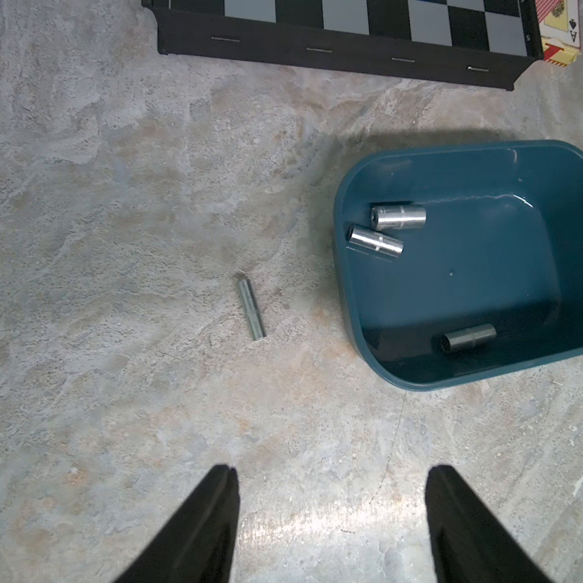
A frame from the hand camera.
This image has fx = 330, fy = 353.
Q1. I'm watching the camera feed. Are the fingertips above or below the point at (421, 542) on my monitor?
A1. above

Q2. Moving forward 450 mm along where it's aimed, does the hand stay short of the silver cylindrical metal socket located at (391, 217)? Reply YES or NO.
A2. NO

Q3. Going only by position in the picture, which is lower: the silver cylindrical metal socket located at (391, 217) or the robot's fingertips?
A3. the robot's fingertips

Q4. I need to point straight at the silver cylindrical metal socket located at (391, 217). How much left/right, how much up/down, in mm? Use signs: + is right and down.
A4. 51, -16

